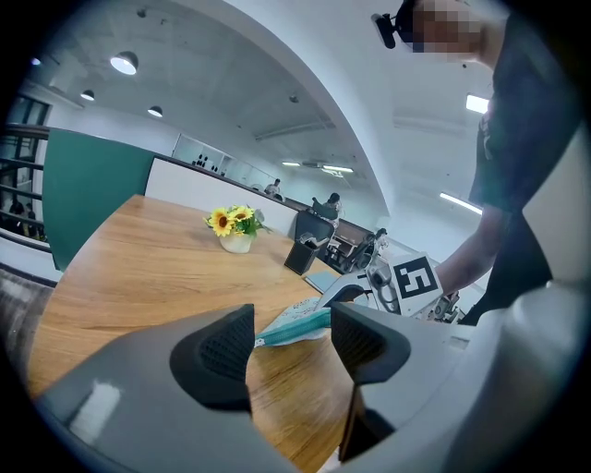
What is the distance between the camera and pixel (171, 232), in m?
Answer:
0.38
Pixel (342, 144) is less than 1.4 meters from camera, true?
Answer:
Nope.
Depth reading at pixel (198, 151), in m?
Answer:
4.31
I'm wondering how far pixel (301, 233) is from pixel (346, 322). (in m)
Answer:
1.23
From the camera, how far is pixel (312, 194), in m?
Answer:
5.65
From where this photo was taken, how far away is pixel (346, 322), in m?
Answer:
0.07
